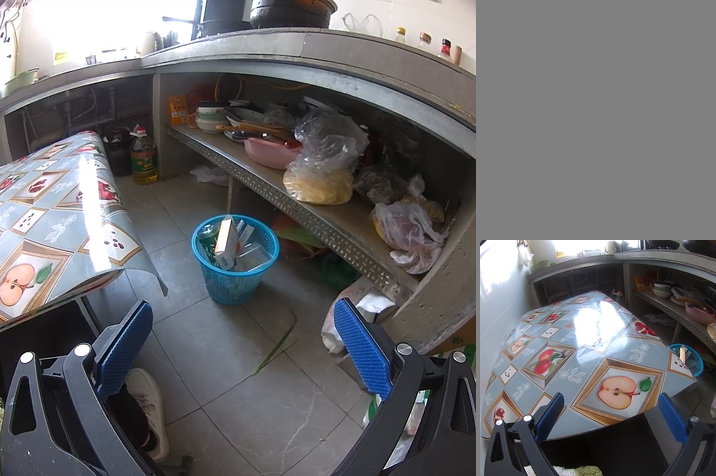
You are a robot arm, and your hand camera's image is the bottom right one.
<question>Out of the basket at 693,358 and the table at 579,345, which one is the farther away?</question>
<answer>basket</answer>
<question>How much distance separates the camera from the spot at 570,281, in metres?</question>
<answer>1.246</answer>
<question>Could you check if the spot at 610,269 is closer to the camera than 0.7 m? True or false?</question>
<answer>False.</answer>
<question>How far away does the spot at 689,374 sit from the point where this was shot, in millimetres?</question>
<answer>181</answer>
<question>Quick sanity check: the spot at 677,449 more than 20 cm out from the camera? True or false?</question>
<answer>True.</answer>
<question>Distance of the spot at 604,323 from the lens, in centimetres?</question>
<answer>35.8</answer>
